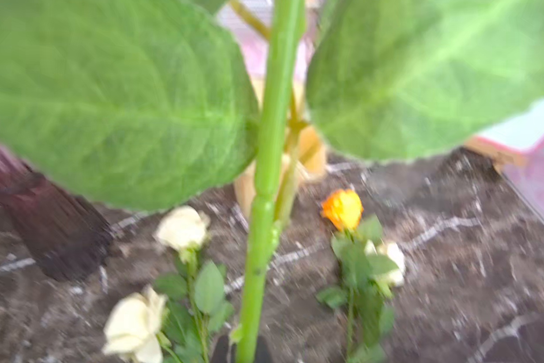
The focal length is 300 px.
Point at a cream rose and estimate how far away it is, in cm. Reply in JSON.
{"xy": [132, 328], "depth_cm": 36.1}
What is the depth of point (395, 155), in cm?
6.0
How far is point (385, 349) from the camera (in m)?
0.41
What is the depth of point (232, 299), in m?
0.44
